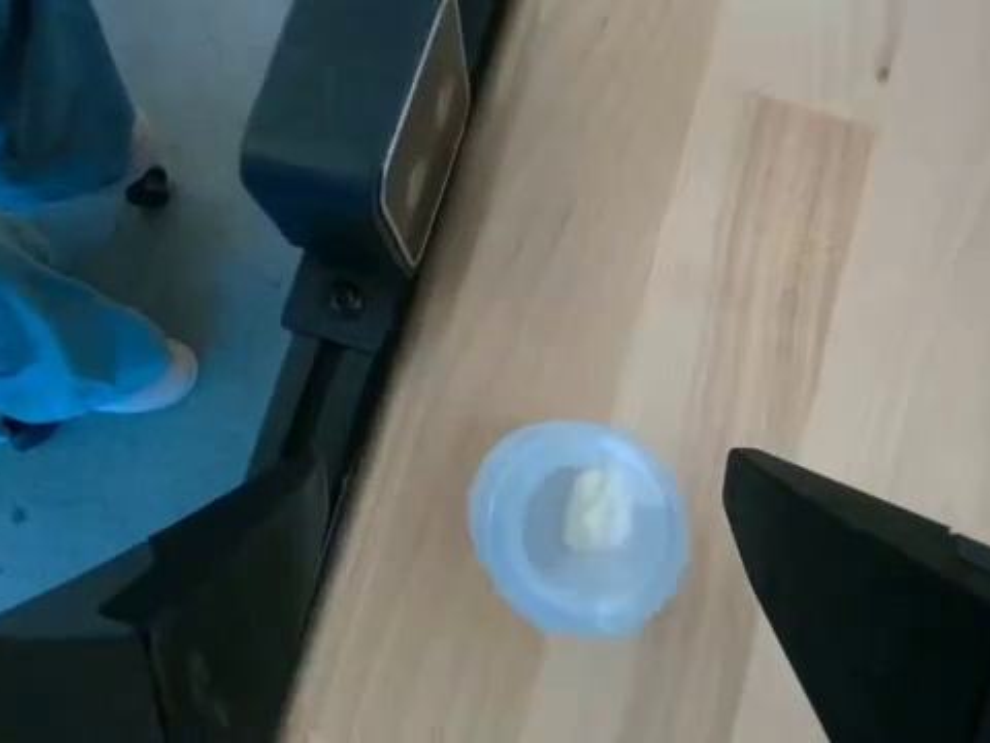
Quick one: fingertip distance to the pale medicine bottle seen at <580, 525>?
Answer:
0.5 inches
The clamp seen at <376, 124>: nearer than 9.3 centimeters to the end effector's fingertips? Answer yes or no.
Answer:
Yes
